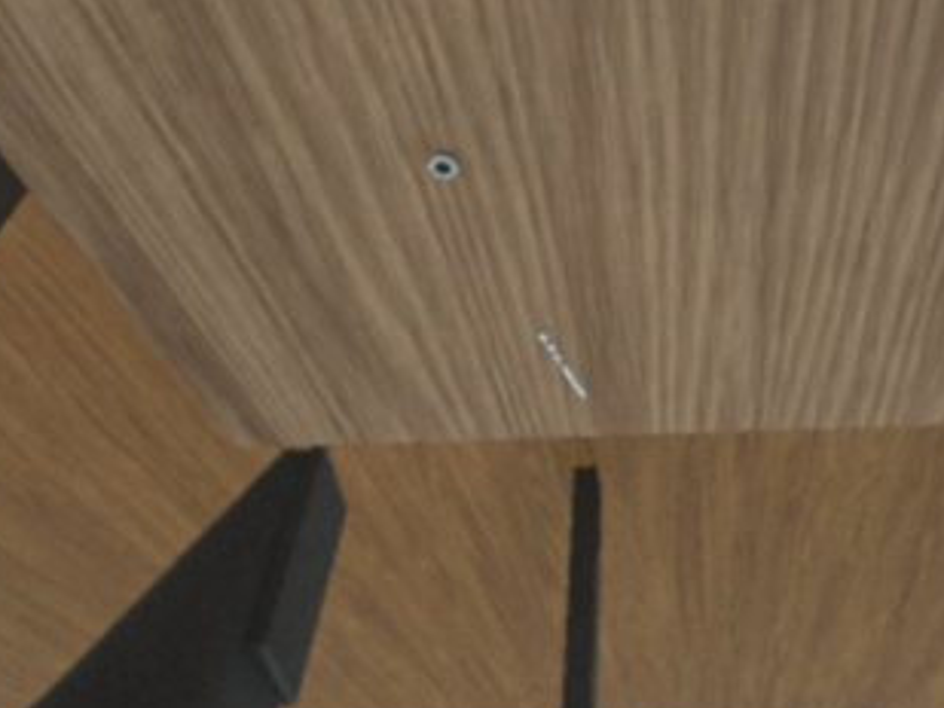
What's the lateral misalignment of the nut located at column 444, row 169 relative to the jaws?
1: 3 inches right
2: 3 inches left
2: 3 inches left
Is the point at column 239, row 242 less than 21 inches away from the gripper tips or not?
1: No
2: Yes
2: Yes
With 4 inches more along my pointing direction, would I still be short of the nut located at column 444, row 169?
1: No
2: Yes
2: Yes
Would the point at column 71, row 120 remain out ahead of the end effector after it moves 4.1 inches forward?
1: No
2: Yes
2: Yes
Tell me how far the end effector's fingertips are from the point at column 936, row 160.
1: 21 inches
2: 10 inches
2: 10 inches
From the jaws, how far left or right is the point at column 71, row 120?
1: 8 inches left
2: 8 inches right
1: 8 inches left
